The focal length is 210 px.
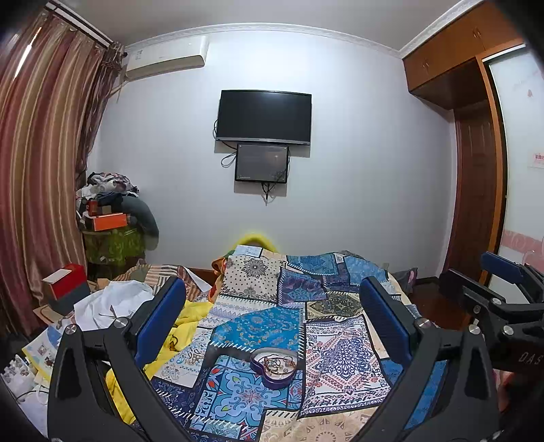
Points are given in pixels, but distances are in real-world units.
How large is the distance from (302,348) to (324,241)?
136.8 centimetres

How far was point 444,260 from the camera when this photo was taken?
1.748 metres

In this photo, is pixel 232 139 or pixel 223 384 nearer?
pixel 223 384

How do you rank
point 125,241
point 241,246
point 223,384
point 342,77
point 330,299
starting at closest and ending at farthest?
point 223,384
point 330,299
point 241,246
point 125,241
point 342,77

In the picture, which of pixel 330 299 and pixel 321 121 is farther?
pixel 321 121

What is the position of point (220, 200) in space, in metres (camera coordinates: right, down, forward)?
(-0.419, -0.151, 1.647)

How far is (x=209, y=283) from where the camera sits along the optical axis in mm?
1090

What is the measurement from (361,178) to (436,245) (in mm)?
1245

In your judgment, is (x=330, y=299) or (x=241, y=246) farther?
(x=241, y=246)

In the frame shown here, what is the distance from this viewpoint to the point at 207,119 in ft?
5.020

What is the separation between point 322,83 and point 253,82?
592 millimetres

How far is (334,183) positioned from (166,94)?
170.0cm

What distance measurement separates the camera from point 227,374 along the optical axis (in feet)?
1.073

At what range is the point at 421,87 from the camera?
131.1 cm

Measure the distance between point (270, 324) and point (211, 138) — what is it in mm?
1491

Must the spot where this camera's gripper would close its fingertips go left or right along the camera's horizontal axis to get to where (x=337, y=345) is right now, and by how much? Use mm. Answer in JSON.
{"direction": "right", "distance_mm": 150}

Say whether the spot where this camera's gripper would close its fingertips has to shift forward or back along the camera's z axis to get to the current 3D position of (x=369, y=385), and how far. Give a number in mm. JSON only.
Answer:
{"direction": "forward", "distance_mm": 126}

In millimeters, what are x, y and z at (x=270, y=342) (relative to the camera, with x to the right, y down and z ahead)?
(-7, 300, 445)

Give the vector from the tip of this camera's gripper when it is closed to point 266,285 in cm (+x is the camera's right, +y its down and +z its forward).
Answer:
(-2.4, 22.3, 65.1)

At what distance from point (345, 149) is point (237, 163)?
0.884 meters

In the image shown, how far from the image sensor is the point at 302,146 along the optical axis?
1590mm

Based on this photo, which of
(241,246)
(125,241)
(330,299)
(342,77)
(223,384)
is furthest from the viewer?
(342,77)

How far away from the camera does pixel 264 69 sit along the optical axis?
1465mm

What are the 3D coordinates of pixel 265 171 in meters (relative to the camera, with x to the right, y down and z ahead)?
(-0.059, -0.358, 1.544)

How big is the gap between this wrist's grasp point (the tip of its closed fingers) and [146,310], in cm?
8.0

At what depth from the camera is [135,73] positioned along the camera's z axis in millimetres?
1353

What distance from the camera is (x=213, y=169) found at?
1.603 m
